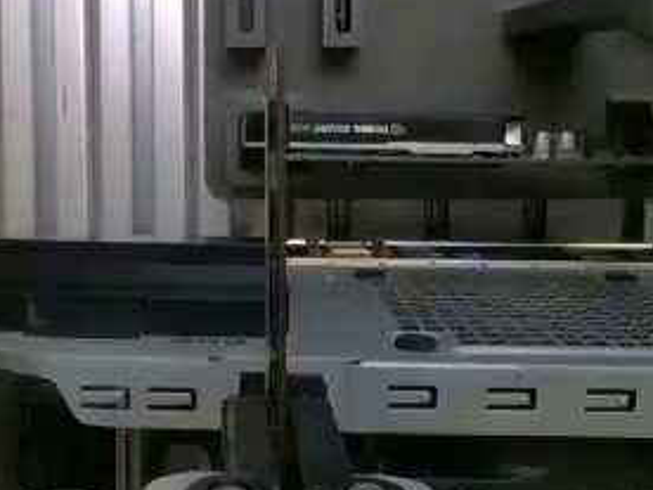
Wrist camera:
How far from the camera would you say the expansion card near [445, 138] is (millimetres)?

Around 299 millimetres

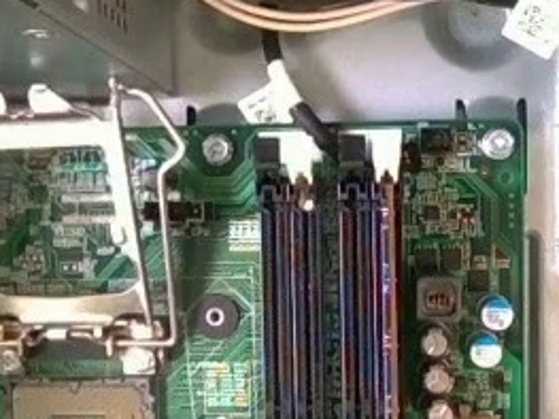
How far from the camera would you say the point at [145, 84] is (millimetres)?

Around 212 millimetres

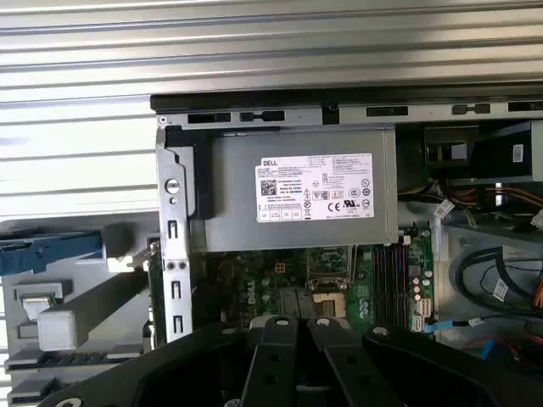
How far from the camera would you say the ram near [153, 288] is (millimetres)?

Around 302 millimetres

